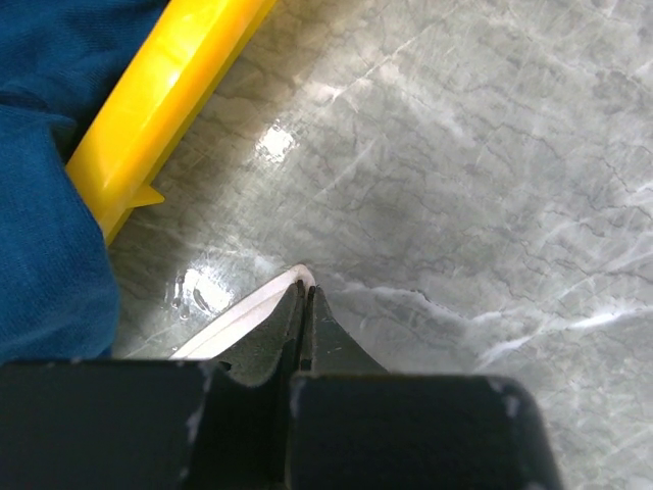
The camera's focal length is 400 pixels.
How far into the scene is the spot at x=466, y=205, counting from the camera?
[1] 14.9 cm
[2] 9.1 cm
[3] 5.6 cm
1
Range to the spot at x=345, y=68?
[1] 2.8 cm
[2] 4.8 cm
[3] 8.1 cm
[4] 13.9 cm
4
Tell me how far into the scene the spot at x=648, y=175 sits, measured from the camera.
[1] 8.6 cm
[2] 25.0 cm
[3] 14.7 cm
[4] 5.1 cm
3
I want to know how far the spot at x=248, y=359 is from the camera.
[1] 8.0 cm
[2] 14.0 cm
1
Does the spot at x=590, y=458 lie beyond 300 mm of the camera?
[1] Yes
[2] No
2
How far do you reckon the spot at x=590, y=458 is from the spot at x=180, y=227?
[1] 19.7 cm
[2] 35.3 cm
1
